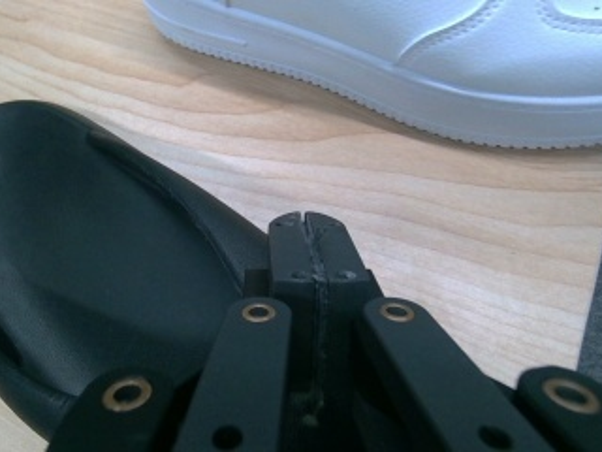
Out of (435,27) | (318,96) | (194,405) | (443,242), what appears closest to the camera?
(194,405)

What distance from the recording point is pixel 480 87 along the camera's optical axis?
167 mm

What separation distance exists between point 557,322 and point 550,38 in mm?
105

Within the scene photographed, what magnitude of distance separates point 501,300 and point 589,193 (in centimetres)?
6.3

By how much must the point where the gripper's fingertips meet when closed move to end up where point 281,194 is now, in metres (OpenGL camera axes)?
(-0.010, 0.021, -0.077)

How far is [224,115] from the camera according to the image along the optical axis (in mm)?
209

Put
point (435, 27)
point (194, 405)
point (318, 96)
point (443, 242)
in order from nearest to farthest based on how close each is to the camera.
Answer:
point (194, 405) < point (435, 27) < point (443, 242) < point (318, 96)

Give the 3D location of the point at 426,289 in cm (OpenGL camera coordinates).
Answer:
(5.0, -2.6, -17.1)

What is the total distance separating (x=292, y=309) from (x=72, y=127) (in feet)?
0.55

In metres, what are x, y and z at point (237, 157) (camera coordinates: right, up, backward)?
(-0.031, 0.034, -0.199)

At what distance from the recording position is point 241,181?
0.19 m

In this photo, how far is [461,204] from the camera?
0.18 meters

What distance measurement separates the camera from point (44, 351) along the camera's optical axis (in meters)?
0.15

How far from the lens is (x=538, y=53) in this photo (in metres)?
0.15

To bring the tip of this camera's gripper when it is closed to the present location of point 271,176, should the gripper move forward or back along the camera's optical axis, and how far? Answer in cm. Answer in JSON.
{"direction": "forward", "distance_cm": 8.1}

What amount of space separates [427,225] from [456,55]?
0.07m

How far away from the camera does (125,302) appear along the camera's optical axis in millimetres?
162

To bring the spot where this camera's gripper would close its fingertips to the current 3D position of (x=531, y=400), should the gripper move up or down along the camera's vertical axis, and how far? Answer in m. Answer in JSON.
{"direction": "down", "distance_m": 0.018}

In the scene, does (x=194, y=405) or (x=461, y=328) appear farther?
(x=461, y=328)

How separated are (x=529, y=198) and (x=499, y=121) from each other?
0.04 meters

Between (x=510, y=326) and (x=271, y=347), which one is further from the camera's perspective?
(x=510, y=326)

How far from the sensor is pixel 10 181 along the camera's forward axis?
18.2cm

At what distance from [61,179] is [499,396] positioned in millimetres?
192

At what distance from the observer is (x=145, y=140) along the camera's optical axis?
0.677 ft

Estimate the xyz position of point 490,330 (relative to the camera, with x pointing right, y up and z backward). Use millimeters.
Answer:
(73, -40, -163)

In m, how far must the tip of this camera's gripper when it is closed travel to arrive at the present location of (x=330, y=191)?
0.08
